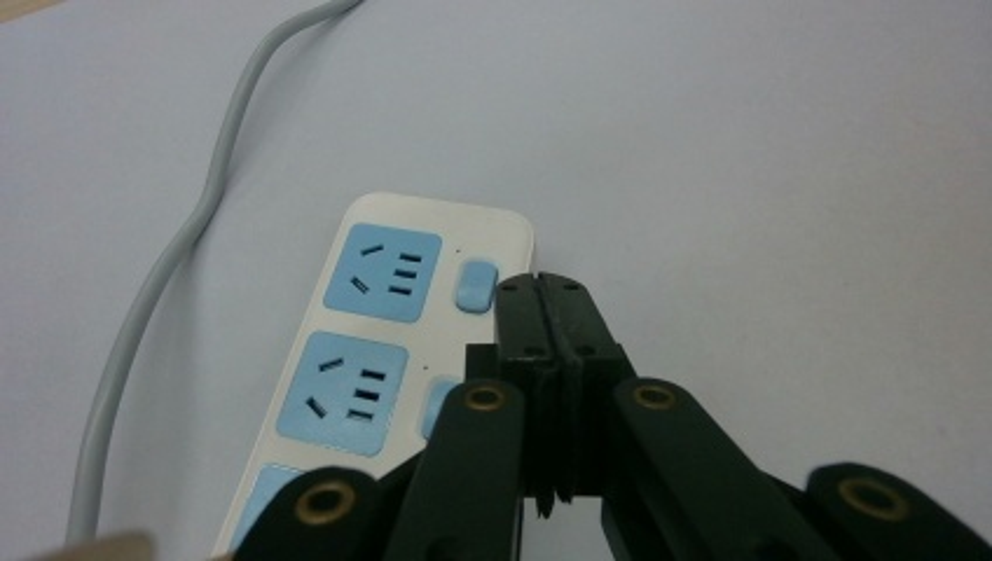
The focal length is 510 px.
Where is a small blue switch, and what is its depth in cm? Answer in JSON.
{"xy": [480, 274], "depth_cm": 17.1}
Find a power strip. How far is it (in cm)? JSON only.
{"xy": [424, 253], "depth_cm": 17.7}
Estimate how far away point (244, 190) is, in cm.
23.2
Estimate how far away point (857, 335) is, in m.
0.18
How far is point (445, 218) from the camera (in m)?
0.18
